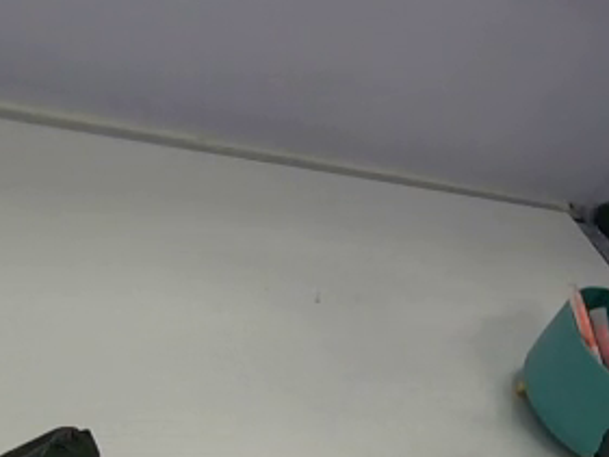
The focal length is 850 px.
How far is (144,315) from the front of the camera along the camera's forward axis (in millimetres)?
609

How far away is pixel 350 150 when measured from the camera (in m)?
0.934

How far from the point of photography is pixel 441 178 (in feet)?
3.294

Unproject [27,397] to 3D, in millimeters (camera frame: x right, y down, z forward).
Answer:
(-166, 102, 514)

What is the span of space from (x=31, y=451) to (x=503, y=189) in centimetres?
97.4

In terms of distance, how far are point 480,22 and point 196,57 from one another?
291 millimetres

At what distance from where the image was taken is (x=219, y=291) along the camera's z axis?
26.23 inches

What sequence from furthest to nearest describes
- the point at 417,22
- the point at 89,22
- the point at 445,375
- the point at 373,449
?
1. the point at 417,22
2. the point at 89,22
3. the point at 445,375
4. the point at 373,449

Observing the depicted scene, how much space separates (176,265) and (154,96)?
21.3 cm

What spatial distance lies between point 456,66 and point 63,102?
0.394 m

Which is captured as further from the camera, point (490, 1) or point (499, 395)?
point (490, 1)

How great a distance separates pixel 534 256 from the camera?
93.8 centimetres

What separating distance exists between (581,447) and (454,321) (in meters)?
0.167

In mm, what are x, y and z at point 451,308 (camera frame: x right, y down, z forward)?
(138, 75, 782)

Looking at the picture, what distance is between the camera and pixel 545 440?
683mm

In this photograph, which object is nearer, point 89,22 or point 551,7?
point 89,22

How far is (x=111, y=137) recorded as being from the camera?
78.3 centimetres

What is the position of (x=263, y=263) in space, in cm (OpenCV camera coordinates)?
(-3.4, 3.0, 71.8)

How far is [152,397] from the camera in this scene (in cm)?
55.2

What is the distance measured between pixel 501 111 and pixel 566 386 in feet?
1.337

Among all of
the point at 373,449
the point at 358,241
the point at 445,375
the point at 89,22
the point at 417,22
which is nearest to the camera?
the point at 373,449

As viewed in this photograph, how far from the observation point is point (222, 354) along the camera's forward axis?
0.610 meters
